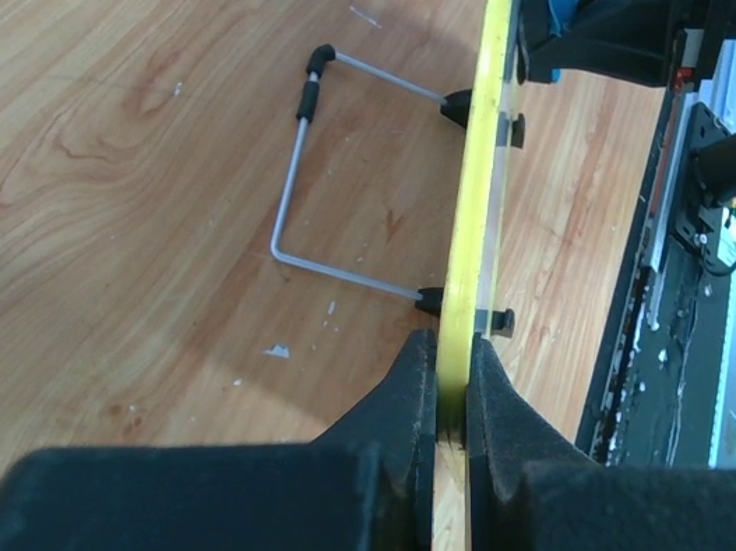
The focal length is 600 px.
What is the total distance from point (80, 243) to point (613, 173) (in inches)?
17.16

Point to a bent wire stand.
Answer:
[288, 187]

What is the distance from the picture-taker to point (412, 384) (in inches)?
4.19

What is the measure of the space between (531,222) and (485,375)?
37.8 centimetres

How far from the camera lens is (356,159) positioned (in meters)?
0.404

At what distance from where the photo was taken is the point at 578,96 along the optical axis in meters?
0.541

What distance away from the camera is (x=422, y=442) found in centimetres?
8.3

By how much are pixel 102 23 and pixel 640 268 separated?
0.451 meters

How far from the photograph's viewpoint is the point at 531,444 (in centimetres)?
8.0

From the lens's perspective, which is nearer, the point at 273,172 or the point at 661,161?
the point at 273,172

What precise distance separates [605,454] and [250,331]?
287 millimetres

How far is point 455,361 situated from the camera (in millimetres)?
116

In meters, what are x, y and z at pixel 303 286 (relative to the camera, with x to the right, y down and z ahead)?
(-0.036, 0.007, 0.362)

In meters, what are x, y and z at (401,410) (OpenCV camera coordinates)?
(0.005, 0.021, 0.093)

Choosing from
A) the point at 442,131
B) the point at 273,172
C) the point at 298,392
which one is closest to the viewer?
the point at 298,392

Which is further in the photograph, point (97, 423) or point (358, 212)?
point (358, 212)

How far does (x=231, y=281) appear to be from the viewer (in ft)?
1.129

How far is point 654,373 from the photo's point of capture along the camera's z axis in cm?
49.1
